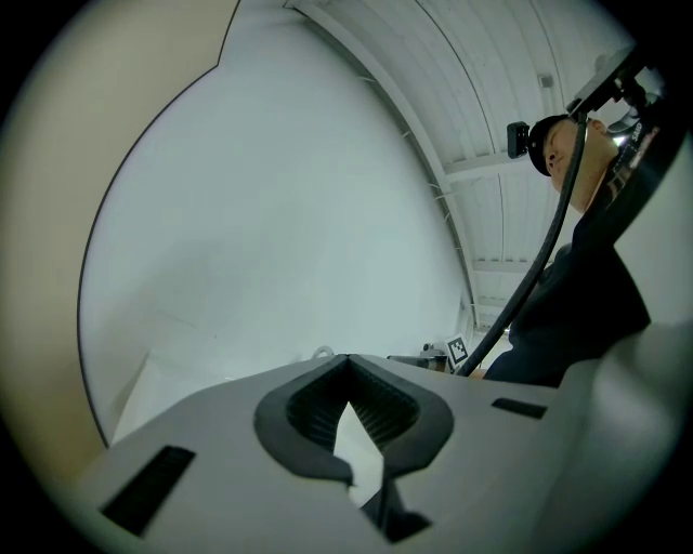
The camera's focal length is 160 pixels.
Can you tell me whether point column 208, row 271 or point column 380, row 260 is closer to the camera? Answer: point column 208, row 271
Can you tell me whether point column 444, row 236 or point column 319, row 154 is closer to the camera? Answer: point column 319, row 154
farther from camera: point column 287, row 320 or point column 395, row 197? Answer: point column 395, row 197
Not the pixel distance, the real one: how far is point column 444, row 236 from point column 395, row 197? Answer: about 1.241 metres
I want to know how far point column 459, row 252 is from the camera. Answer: about 2.219 metres
